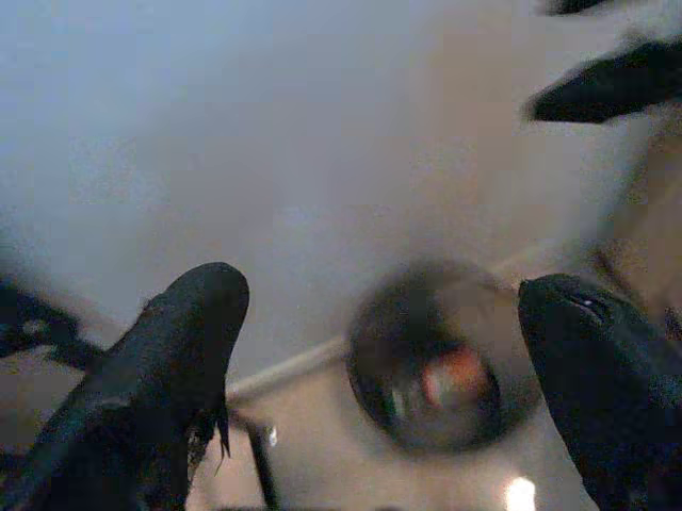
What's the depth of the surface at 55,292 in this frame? around 394 mm
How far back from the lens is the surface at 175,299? around 78 mm
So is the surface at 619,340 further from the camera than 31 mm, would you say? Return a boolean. true
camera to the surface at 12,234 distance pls around 330 mm
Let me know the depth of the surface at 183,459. around 68 mm
